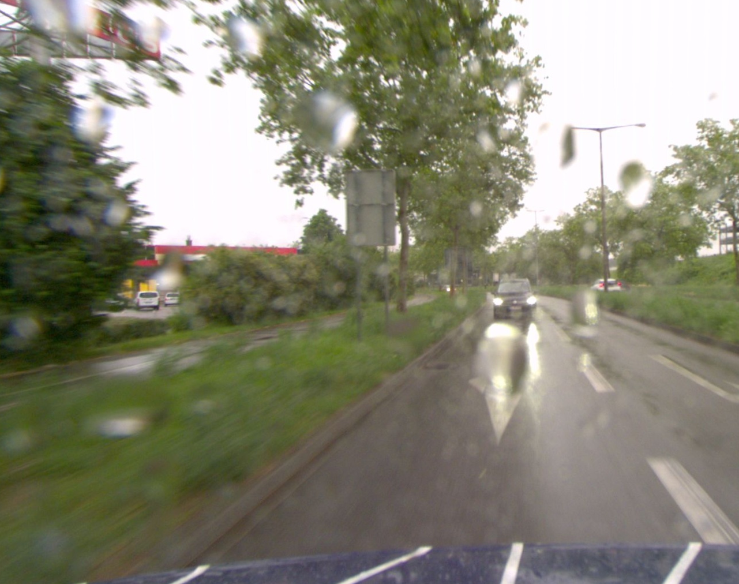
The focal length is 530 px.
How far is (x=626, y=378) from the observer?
26.5 feet

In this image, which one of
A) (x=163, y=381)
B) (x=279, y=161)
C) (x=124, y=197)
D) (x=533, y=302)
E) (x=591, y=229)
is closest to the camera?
(x=163, y=381)

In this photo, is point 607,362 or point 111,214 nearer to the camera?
point 607,362

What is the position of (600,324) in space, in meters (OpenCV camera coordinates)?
(8.44, 1.19, 17.70)

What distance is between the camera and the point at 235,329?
20.7 metres

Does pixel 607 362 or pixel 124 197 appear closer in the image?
pixel 607 362

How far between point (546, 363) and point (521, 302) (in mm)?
10747

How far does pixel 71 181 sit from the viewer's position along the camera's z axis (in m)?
13.3

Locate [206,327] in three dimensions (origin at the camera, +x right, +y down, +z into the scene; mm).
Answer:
(-5355, 1255, 21345)

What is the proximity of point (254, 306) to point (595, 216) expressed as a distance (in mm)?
48375

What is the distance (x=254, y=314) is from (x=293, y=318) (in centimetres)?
517

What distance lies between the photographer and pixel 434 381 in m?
9.03

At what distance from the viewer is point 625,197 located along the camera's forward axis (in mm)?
43509

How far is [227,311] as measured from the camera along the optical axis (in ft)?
75.0

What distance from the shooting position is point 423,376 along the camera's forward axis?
9.81m

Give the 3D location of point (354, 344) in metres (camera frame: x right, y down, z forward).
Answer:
(-0.16, 1.24, 13.01)

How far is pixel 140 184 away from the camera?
50.7 feet

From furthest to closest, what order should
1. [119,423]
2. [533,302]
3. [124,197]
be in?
[533,302] → [124,197] → [119,423]

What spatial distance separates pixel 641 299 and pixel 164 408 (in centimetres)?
1766

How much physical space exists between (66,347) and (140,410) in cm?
799

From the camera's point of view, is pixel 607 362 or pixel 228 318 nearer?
pixel 607 362

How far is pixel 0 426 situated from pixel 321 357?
5.49m

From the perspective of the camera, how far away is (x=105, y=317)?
14.0 m
